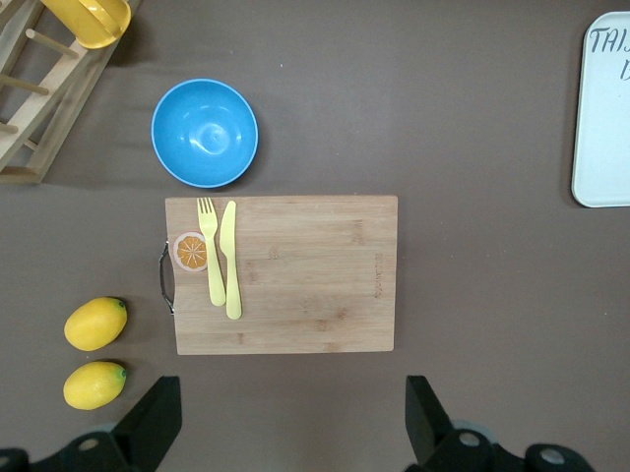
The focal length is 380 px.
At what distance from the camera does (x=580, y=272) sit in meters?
0.585

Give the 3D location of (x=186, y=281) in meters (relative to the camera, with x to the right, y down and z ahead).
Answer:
(-0.192, 0.060, 0.555)

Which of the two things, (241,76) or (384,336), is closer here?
(241,76)

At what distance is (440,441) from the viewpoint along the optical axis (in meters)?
0.111

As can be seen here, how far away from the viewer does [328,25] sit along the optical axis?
51.4cm

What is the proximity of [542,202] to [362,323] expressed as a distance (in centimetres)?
32.4

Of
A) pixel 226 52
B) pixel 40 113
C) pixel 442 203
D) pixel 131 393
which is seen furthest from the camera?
pixel 131 393

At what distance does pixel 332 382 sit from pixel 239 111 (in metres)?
0.426

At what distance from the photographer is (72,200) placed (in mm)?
544

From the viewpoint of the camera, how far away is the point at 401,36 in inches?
20.45

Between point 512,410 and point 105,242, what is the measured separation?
0.692 m

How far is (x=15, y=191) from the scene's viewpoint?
1.770 ft

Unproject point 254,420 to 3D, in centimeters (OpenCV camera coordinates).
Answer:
(-10.3, 29.0, 61.1)

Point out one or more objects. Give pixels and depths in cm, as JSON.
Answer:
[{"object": "cutting board", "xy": [284, 273], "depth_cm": 55.7}]

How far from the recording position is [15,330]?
0.574 metres

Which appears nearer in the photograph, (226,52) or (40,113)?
(40,113)

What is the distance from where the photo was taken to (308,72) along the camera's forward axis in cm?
52.4

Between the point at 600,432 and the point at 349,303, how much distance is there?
487mm
